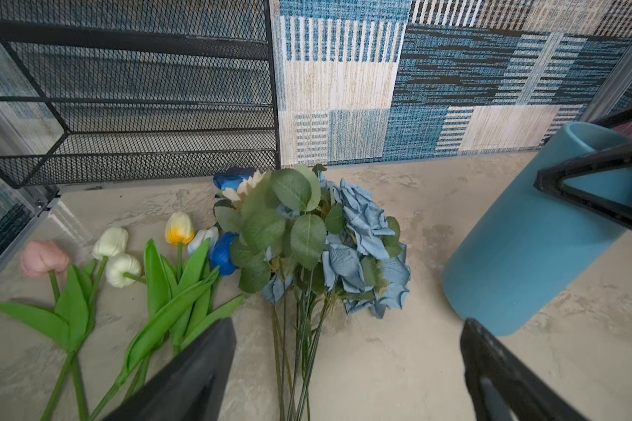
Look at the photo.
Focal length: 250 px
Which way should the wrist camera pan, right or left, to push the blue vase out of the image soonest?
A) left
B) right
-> A)
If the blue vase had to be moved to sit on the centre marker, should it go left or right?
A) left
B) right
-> A)
